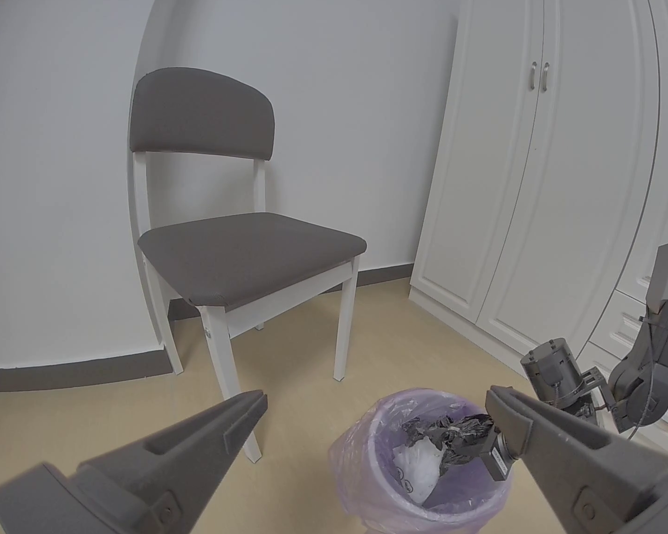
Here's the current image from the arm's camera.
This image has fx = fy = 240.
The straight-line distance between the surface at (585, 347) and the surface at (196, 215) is 135.5 cm.
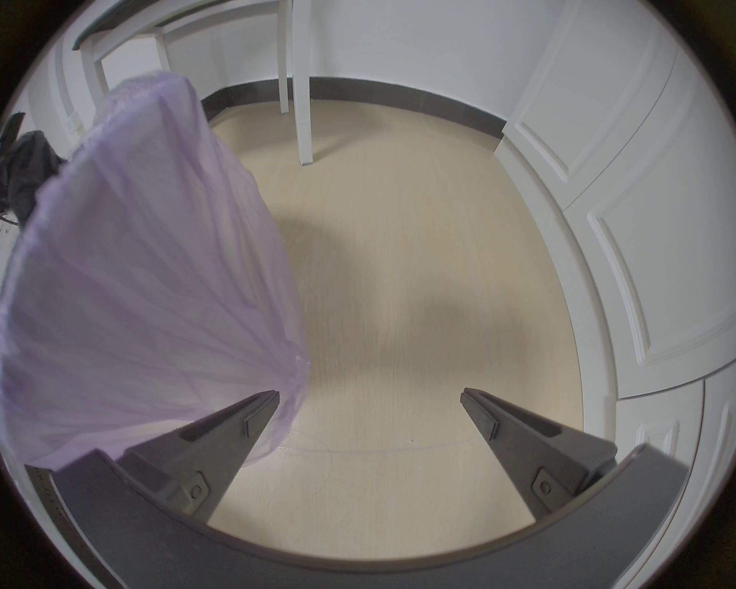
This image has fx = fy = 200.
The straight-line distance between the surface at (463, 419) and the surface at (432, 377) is 7.4 cm.
